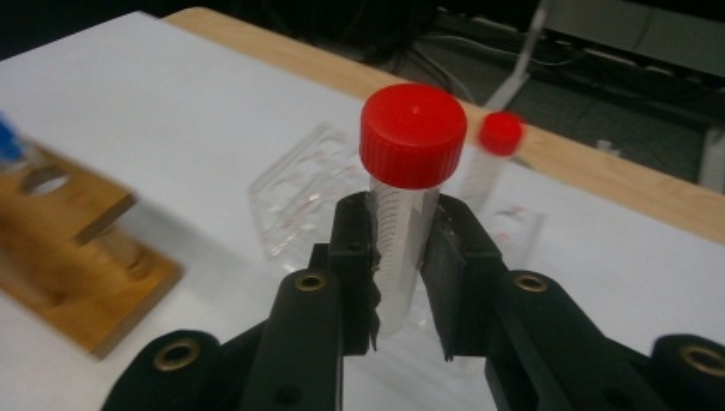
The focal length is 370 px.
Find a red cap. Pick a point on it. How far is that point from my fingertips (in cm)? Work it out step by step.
Where the fingertips would meet: pixel (391, 226), depth ≈ 11.2 cm
Red cap: pixel (414, 124), depth ≈ 5.7 cm
Forward = object depth - fingertip depth = 5.7 - 11.2 = -5.5 cm
Right of the fingertips ≈ -0.1 cm
Down from the fingertips ≈ -1.9 cm
Distance = √(forward² + right² + down²) = √((-5.5)² + (-0.1)² + (-1.9)²) = 5.8 cm
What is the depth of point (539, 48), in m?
1.76
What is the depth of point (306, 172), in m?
0.23
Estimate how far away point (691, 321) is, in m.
0.25
